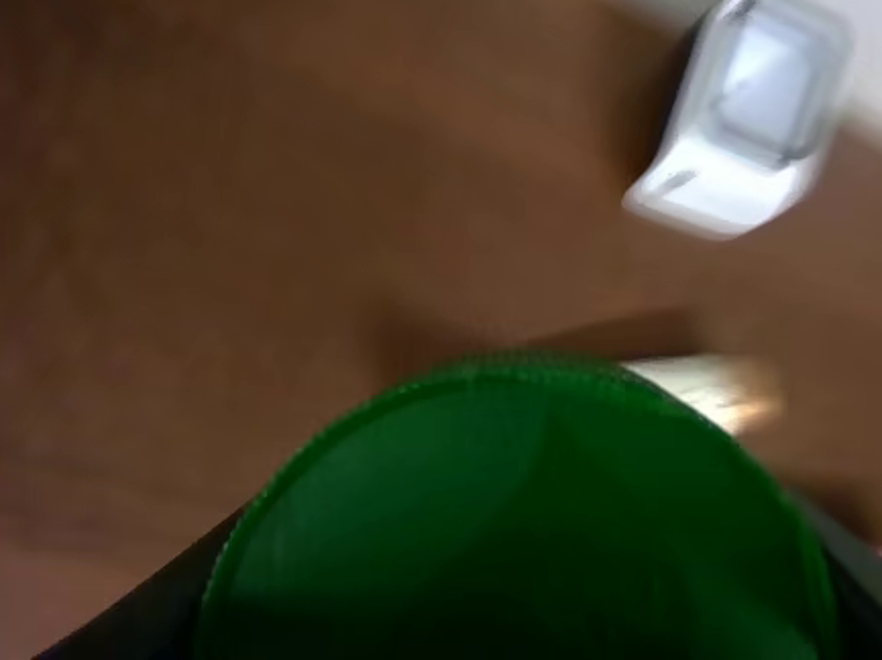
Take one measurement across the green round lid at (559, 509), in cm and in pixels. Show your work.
Actual span ~ 5.9 cm
Opposite edges: (249, 509), (793, 509)
Apparent span = 793 - 249 = 544 px
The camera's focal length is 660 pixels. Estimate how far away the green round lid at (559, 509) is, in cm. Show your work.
Distance = focal length * actual span / apparent span = 660 * 5.9 / 544 = 7.2 cm
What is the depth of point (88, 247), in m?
0.336
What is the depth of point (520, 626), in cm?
6.9
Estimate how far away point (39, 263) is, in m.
0.327
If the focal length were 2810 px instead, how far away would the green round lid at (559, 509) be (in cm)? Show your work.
Distance = focal length * actual span / apparent span = 2810 * 5.9 / 544 = 30.5 cm
